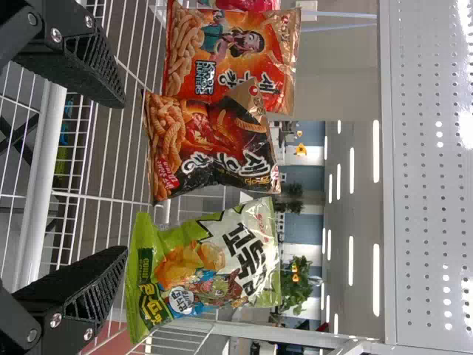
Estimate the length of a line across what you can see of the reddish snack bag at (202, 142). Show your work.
Real size ≈ 17.0 cm
Edges: (149, 148), (270, 135)
Apparent size = √((270 − 149)² + (148 − 135)²) = 122 px
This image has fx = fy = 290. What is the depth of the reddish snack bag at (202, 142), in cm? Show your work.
Distance = focal length × real size / apparent size = 290 × 17.0 / 122 = 40.4 cm
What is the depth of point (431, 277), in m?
0.406
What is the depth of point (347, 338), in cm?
41.1
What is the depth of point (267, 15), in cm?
45.6
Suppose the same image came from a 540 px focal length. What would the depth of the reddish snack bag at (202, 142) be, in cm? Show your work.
Distance = focal length × real size / apparent size = 540 × 17.0 / 122 = 75.2 cm
